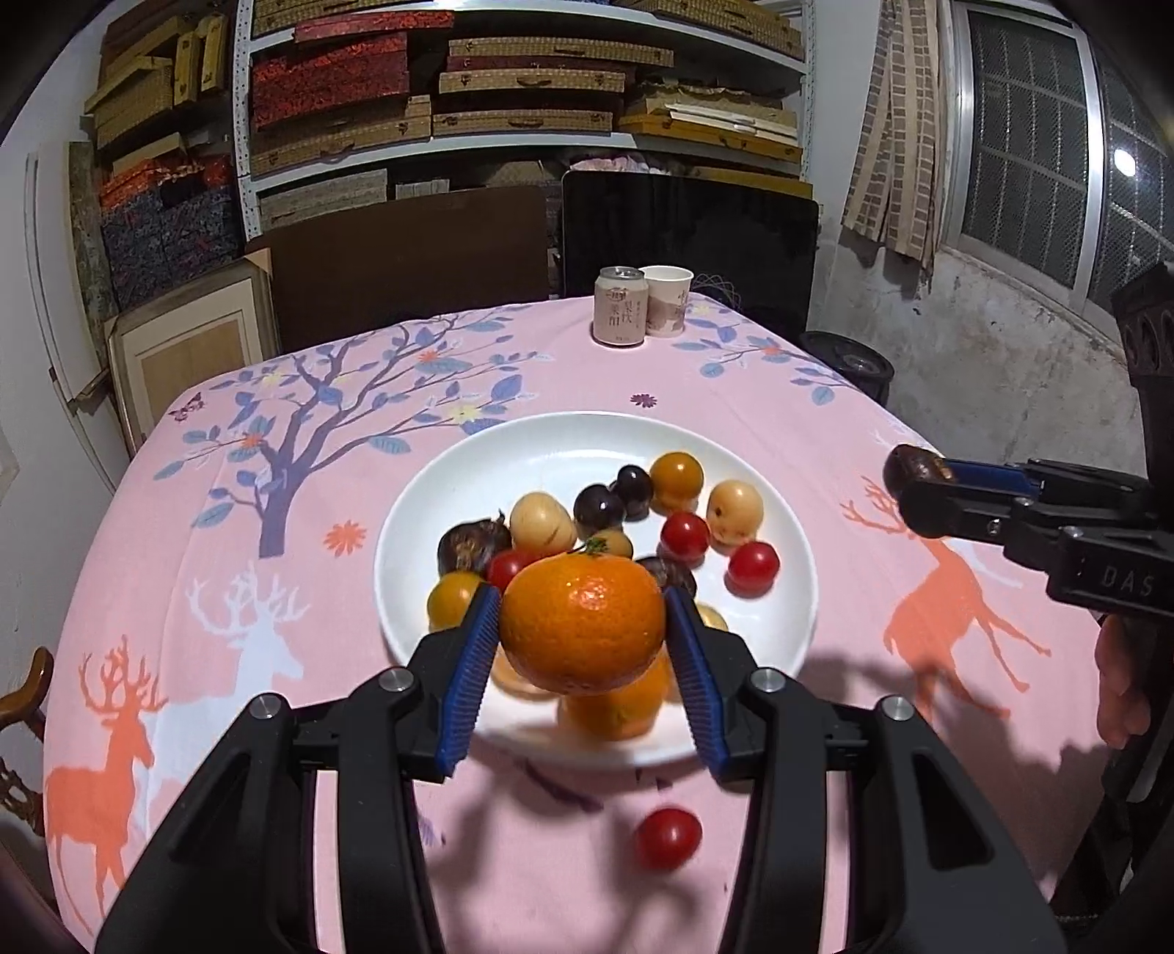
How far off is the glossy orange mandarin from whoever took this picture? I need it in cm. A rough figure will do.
Its depth is about 10 cm.
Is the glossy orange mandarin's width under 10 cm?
yes
